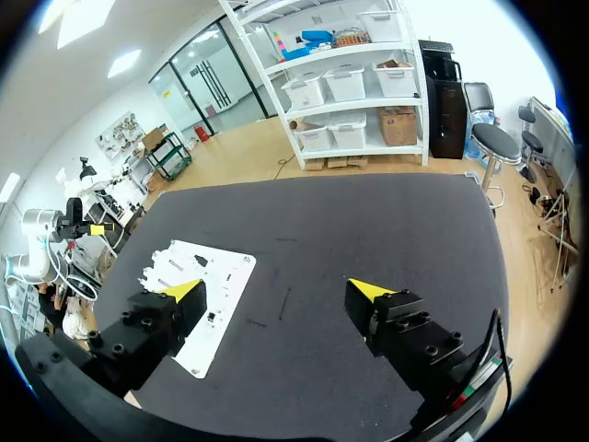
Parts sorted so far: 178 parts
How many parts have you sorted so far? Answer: 178 parts
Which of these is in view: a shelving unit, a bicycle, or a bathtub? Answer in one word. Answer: Shelving
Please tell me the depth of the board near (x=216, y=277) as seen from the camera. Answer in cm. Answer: 35.6
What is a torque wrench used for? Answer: It is used to tighten a bolt or nut to a specific torque.
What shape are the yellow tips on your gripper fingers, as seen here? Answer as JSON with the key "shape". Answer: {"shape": "triangular"}
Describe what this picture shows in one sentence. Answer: Two black gripper fingers with yellow tips reach over a dark grey table with a white flat panel on it, in a bright room with shelves, stools and another robot arm.
